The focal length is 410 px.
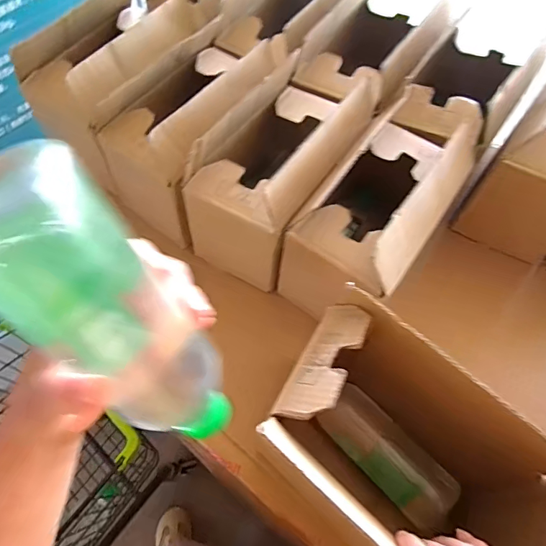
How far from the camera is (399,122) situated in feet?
1.82

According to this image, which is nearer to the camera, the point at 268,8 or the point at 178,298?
the point at 178,298

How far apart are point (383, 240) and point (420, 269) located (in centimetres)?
29.5

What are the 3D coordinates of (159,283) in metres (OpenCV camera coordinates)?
(-0.064, 0.006, 0.223)

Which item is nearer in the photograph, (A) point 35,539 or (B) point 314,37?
(A) point 35,539

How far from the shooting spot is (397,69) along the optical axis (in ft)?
1.77

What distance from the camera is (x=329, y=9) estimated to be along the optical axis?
0.57 meters

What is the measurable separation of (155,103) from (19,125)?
1.715 feet

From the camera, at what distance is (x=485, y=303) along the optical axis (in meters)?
0.65

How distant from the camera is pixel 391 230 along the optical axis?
0.42 meters

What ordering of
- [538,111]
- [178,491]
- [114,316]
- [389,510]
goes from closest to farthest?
[114,316] → [389,510] → [538,111] → [178,491]

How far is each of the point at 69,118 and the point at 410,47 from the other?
17.48 inches

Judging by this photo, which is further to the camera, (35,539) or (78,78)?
(78,78)

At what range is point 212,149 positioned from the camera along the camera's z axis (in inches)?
19.43

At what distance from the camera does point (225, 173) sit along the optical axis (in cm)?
49.3

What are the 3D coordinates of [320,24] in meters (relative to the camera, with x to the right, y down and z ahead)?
(0.061, -0.334, 0.560)

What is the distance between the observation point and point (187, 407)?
0.818 ft

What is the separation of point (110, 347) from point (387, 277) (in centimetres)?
30.2

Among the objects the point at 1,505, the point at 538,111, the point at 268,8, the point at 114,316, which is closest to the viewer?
the point at 114,316

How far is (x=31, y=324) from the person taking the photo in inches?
7.33

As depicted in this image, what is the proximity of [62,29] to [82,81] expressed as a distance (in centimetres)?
10.4

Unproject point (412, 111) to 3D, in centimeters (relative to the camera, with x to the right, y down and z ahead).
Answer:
(17.9, -21.0, 55.4)

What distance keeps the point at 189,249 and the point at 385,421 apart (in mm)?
359
